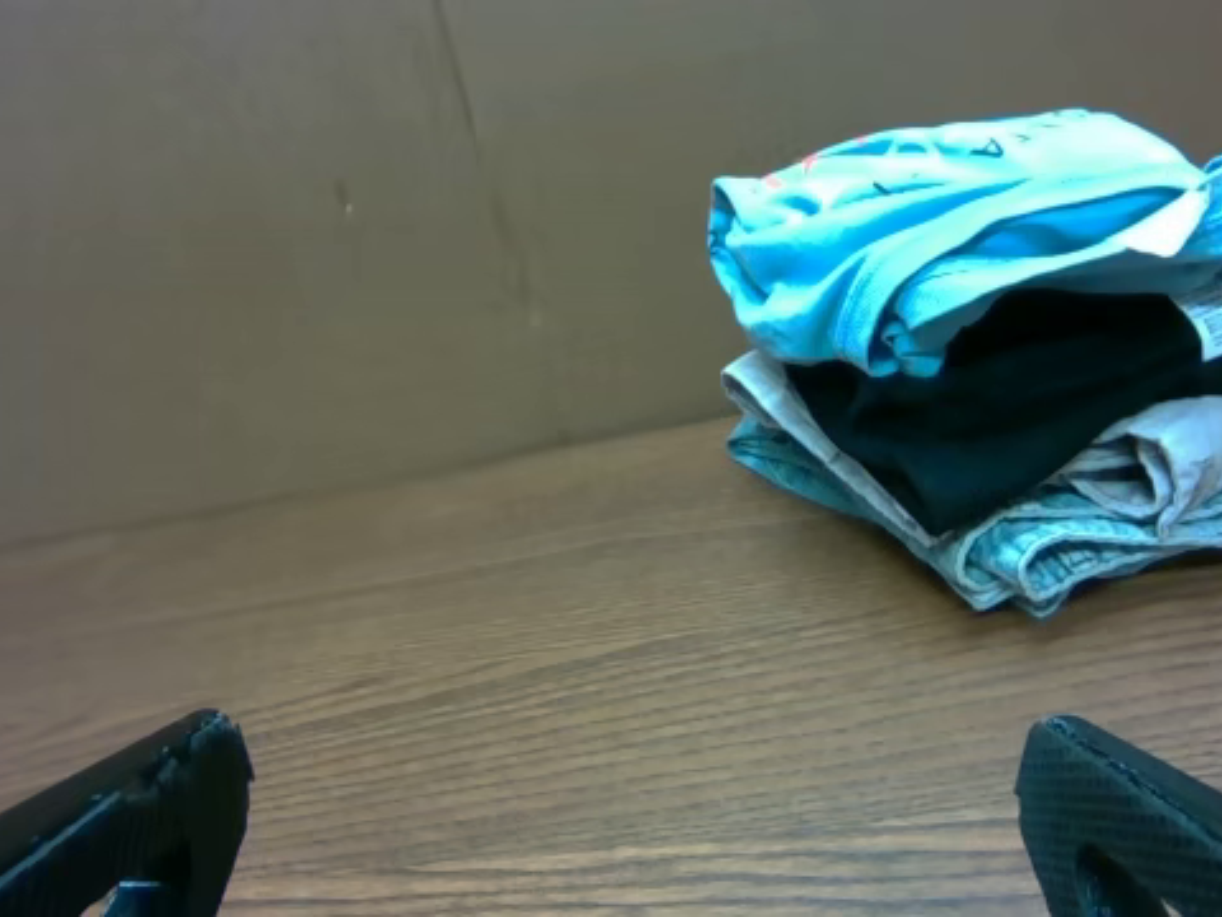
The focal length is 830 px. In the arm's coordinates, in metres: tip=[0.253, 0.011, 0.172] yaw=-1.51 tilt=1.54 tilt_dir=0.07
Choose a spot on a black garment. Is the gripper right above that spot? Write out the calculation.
Black garment: pixel (1065, 360)
Spot straight below the gripper: below the picture
Error right in the picture ≈ 0.158 m
Error up in the picture ≈ 0.243 m
Picture right, in the arm's axes = (cos(yaw), sin(yaw)) = (cos(-1.51), sin(-1.51)) = (0.061, -0.998)
Picture up, in the arm's axes = (-sin(yaw), cos(yaw)) = (0.998, 0.061)
Move = error right * picture right + error up * picture up = 0.158 * (0.061, -0.998) + 0.243 * (0.998, 0.061) = (0.252, -0.143) m
Target = tip + move = (0.253, 0.011) + (0.252, -0.143) = (0.505, -0.132) m
Length of the move = sqrt(0.252^2 + (-0.143)^2) = 0.290 m
Lined up (within 0.02 m)? 0.290 >= 0.02, so no
